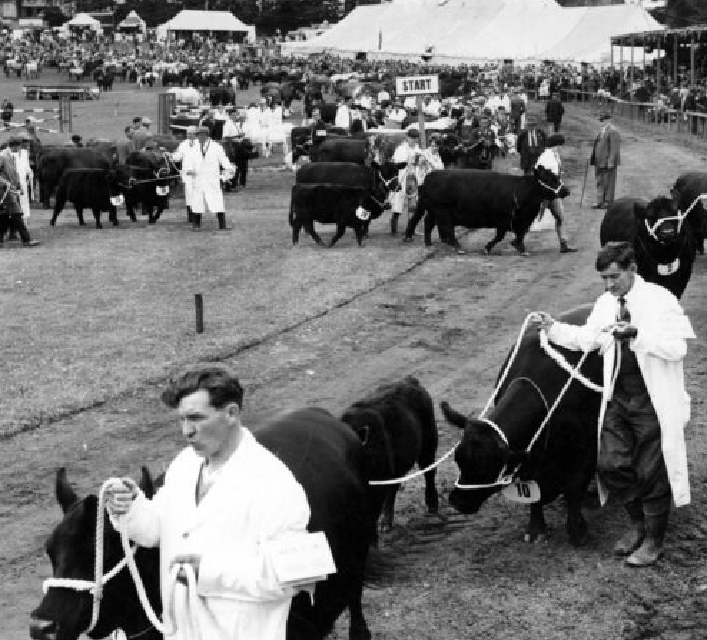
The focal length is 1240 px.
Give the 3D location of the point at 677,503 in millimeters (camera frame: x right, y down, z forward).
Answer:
(2009, 1136, 7687)

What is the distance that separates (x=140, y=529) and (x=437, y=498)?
439 centimetres

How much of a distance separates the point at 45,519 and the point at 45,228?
1569cm

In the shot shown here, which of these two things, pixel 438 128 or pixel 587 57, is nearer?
pixel 438 128

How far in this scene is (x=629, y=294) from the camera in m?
7.57

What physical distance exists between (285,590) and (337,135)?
25710 mm

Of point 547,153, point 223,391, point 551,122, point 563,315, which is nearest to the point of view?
point 223,391

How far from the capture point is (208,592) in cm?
443

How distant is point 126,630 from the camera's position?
5.09 m

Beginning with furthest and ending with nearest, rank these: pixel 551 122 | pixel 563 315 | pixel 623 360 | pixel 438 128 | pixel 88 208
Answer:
pixel 551 122 > pixel 438 128 > pixel 88 208 > pixel 563 315 > pixel 623 360

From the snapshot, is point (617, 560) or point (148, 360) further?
point (148, 360)

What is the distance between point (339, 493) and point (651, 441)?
245 centimetres

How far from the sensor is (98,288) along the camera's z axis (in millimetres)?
17016

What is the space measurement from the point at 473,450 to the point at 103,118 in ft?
141

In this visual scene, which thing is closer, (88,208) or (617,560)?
(617,560)

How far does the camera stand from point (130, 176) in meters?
24.0

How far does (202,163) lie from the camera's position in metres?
22.4

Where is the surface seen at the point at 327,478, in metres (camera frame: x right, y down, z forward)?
(-0.13, 0.77, 6.02)

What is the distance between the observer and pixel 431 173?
20005 millimetres

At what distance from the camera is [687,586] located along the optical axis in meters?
7.42

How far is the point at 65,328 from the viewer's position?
47.5ft

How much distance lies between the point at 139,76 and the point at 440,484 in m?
65.3

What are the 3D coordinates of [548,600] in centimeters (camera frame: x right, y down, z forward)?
(115, 165, 730)
